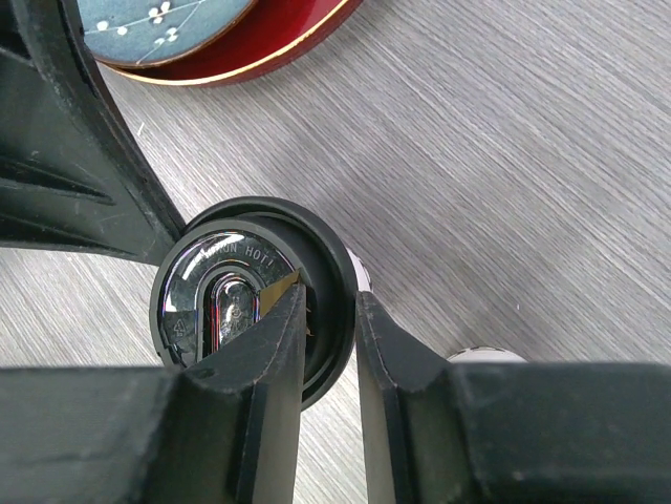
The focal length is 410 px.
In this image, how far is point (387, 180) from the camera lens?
0.851 feet

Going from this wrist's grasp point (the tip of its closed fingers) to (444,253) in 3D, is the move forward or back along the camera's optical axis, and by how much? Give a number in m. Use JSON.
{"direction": "forward", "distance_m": 0.099}

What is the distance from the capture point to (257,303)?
150 mm

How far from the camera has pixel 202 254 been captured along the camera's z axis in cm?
15.4

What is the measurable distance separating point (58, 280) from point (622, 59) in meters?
0.419

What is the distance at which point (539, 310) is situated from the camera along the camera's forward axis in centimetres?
23.3

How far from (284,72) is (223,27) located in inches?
1.84

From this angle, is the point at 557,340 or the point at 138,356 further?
the point at 138,356

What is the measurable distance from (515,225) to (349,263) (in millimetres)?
131

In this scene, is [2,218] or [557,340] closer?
[2,218]

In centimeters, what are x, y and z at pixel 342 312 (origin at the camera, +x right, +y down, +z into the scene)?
(0.2, 2.2, 15.0)

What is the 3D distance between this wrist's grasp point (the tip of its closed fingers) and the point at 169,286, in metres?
0.062

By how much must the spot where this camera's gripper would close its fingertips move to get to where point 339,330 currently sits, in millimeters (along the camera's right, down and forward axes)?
(4, 10, -1)

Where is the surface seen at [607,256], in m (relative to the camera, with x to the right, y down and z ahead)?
(0.149, 0.003, 0.224)

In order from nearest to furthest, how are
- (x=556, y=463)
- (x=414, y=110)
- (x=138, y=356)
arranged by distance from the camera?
(x=556, y=463) < (x=414, y=110) < (x=138, y=356)

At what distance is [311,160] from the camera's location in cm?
27.4

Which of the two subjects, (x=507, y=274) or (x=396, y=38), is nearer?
(x=507, y=274)

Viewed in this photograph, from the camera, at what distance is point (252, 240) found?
150 mm

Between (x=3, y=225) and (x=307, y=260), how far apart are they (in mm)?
100

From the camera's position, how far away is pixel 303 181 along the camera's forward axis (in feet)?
0.901

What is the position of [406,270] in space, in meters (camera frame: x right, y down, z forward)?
(0.043, 0.012, 0.254)

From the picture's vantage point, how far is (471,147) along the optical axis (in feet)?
0.808

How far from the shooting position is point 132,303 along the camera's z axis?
308 mm

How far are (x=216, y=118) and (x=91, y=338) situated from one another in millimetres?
196

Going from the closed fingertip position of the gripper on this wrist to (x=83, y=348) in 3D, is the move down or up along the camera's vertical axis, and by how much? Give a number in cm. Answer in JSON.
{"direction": "down", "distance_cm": 5.8}

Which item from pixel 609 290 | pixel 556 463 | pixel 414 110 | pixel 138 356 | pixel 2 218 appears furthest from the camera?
pixel 138 356

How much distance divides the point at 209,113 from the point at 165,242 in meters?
0.172
